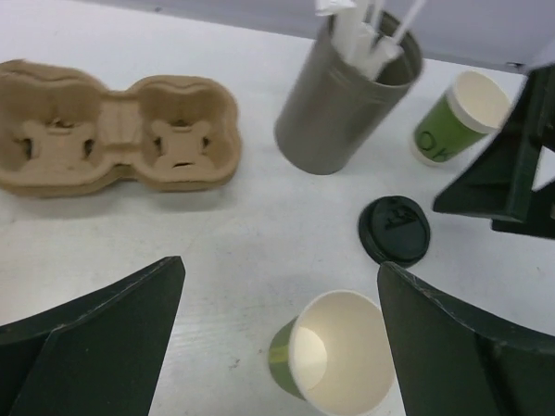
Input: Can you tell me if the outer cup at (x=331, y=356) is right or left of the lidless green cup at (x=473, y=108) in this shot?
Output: left
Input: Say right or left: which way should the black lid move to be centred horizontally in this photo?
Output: left
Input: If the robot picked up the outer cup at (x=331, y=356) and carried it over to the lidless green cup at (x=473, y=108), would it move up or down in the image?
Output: up
